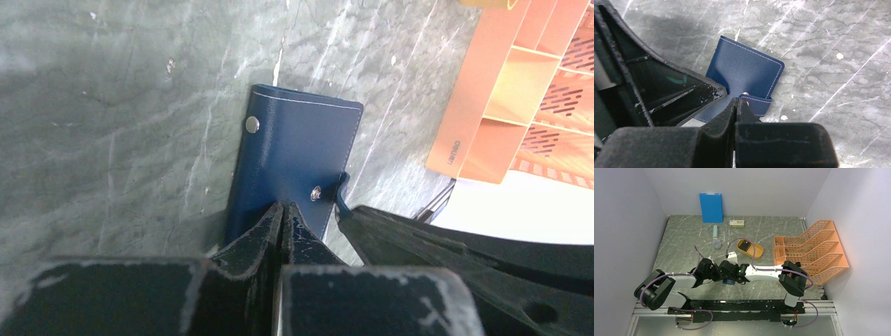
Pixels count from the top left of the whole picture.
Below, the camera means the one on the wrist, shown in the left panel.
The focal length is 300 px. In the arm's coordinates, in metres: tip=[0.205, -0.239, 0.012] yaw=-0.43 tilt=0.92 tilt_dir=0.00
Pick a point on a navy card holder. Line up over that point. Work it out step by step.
Navy card holder: at (297, 158)
Spot straight below the gripper: (266, 196)
Offset right in the picture ≈ 0.013 m
Offset up in the picture ≈ 0.019 m
Picture right, in the arm's axes = (cos(yaw), sin(yaw)) = (cos(-0.43), sin(-0.43)) = (0.909, -0.417)
Picture up, in the arm's axes = (-sin(yaw), cos(yaw)) = (0.417, 0.909)
Move = offset right * picture right + offset up * picture up = 0.013 * (0.909, -0.417) + 0.019 * (0.417, 0.909) = (0.020, 0.012) m
New position = tip + move = (0.205, -0.239) + (0.020, 0.012) = (0.225, -0.227) m
Distance to move = sqrt(0.020^2 + 0.012^2) = 0.023 m
Lined up to begin with (within 0.02 m)? 0.023 >= 0.02, so no
